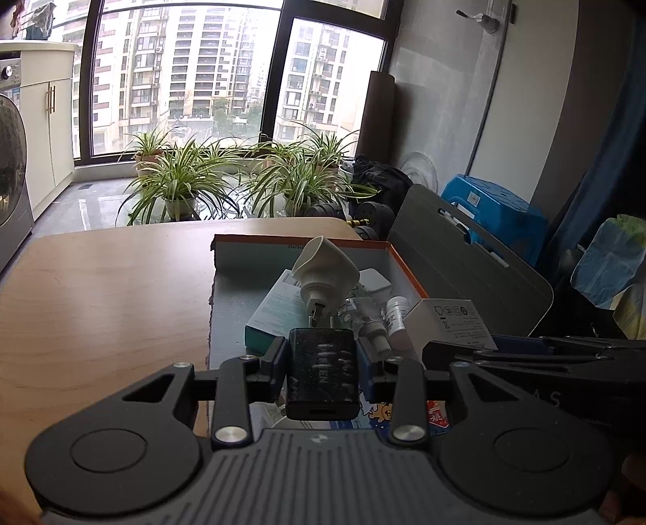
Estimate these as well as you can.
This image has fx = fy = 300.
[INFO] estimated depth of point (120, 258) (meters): 0.340
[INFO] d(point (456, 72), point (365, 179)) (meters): 0.740
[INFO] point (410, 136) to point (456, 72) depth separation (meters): 0.405
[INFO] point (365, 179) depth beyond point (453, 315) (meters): 1.185
